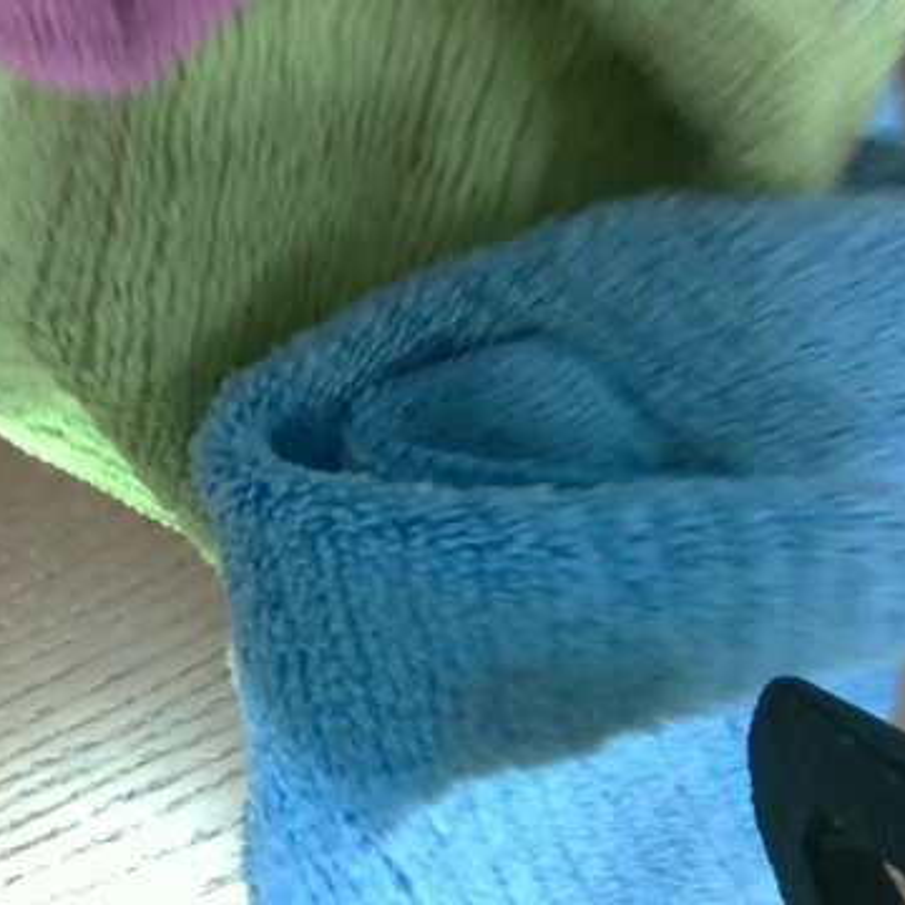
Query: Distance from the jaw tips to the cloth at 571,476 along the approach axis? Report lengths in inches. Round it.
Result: 1 inch
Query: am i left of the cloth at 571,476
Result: yes
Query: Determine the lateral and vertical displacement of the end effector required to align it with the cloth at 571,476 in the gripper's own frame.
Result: right 1.2 inches and up 0.9 inches
